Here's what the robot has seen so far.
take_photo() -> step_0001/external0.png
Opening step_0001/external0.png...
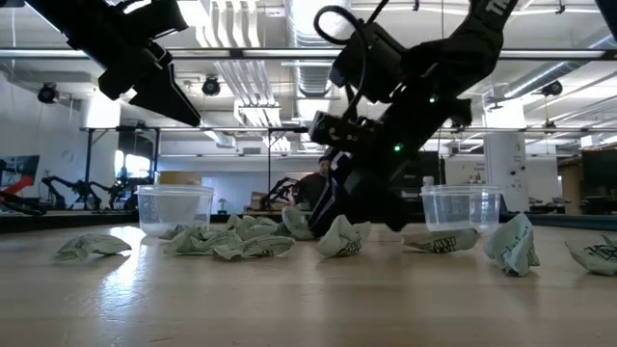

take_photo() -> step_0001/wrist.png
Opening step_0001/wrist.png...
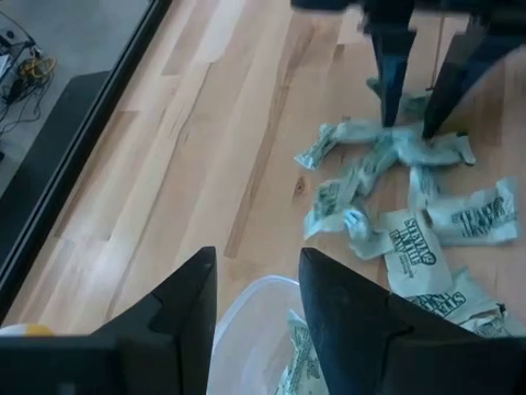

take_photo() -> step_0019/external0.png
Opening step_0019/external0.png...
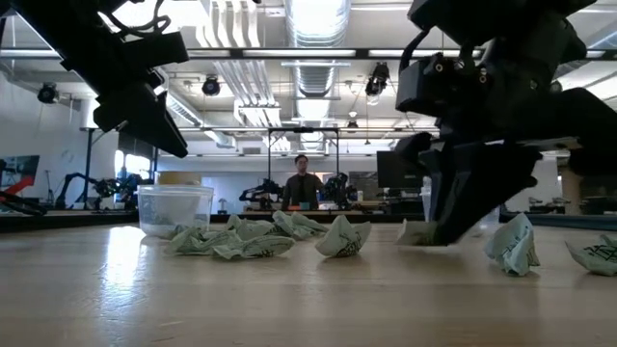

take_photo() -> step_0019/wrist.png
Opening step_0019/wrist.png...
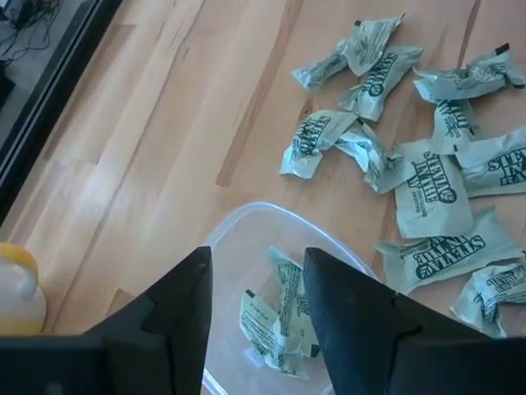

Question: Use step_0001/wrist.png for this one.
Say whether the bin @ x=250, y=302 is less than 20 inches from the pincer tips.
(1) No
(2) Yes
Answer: (2) Yes

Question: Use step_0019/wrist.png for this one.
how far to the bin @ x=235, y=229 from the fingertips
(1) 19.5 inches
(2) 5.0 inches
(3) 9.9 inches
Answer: (2) 5.0 inches

